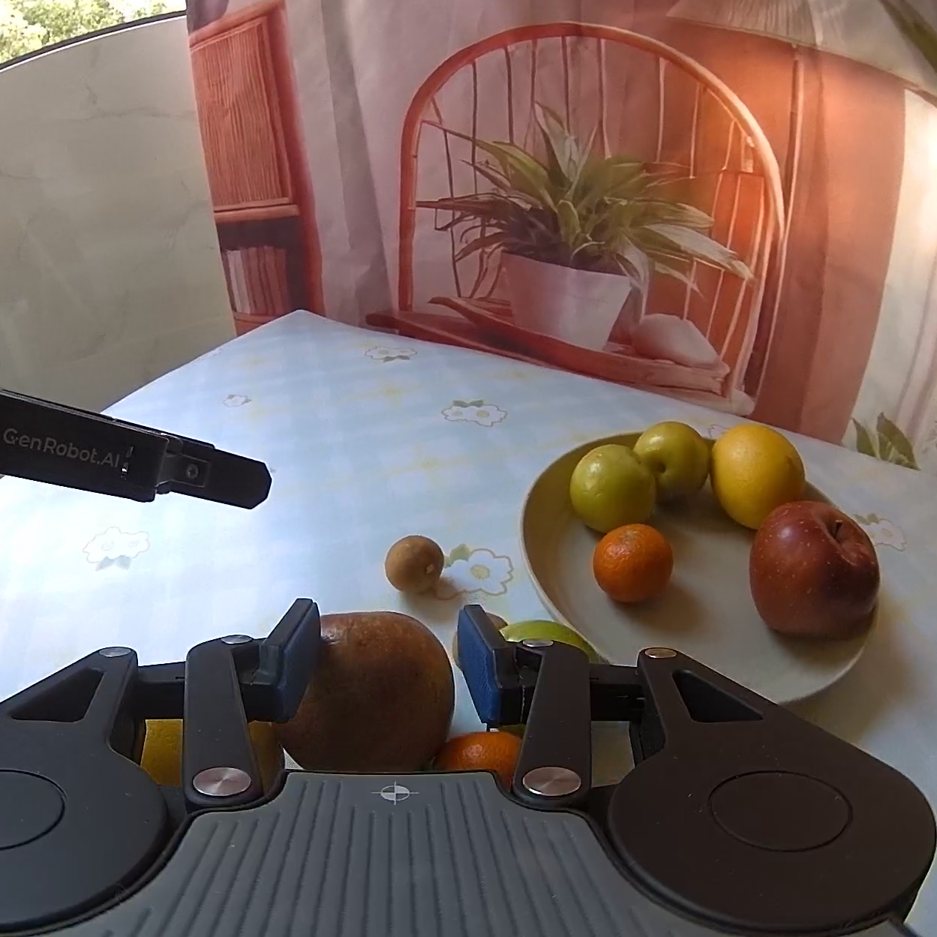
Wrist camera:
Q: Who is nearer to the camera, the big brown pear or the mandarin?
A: The big brown pear
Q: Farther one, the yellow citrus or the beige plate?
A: The yellow citrus
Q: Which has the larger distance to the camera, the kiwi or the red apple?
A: The kiwi
